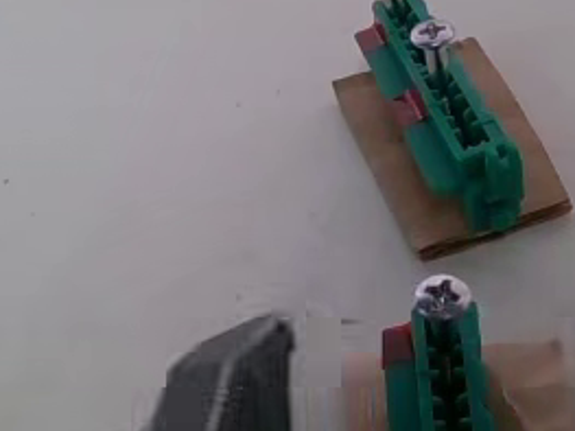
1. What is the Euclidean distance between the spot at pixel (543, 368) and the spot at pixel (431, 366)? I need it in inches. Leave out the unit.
0.7
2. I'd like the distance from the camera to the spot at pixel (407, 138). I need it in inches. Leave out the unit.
5.4
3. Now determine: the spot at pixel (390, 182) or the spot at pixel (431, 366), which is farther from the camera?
spot at pixel (390, 182)
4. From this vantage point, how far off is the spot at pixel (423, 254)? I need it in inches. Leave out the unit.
5.0
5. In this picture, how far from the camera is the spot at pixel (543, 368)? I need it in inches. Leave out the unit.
4.2
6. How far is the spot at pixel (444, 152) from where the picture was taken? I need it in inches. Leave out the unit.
5.0
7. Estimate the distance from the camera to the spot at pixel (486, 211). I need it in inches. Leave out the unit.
4.9
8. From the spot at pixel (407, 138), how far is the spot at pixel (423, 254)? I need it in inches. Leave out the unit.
0.8
